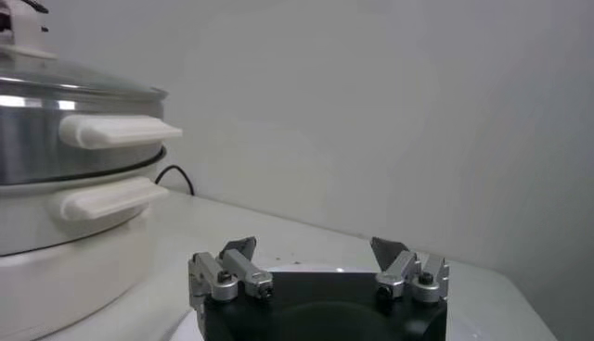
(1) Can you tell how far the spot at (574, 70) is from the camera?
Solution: 45.2 centimeters
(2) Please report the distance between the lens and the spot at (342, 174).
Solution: 57.2 centimeters
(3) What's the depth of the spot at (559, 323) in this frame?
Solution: 52.9 centimeters
